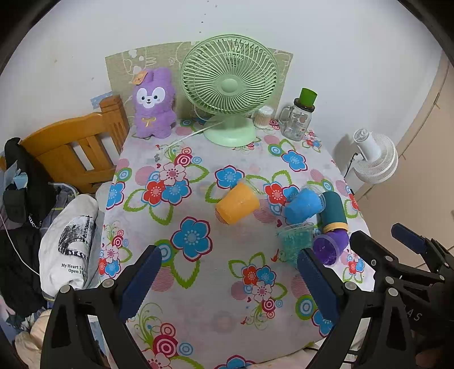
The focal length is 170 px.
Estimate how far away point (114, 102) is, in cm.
40.0
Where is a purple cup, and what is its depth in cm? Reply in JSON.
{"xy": [328, 246], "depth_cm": 32.5}
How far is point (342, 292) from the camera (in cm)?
6.2
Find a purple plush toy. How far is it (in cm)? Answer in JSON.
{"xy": [153, 96], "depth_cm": 40.6}
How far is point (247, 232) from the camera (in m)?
0.370
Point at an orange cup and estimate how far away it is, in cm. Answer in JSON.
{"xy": [241, 200], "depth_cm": 34.3}
